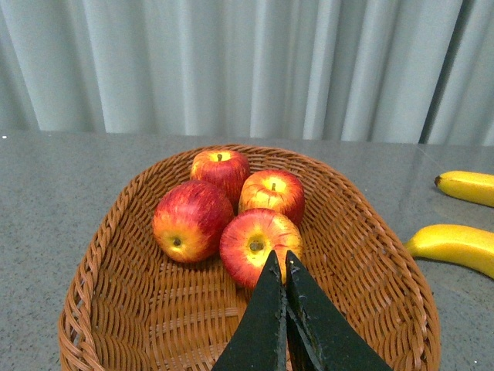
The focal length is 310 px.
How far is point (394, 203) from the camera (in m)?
0.426
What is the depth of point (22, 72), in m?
0.580
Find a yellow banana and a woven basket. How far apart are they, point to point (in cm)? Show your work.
Yellow banana: at (461, 245), depth ~ 30.8 cm
Woven basket: at (141, 311), depth ~ 24.0 cm
Offset in the image plane ~ 30.2 cm
Depth offset = 30.8 - 24.0 = 6.8 cm
Straight-line distance = sqrt(offset in the image plane**2 + depth offset**2) = sqrt(30.2**2 + 6.8**2) = 31.0 cm
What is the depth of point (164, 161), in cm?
36.7
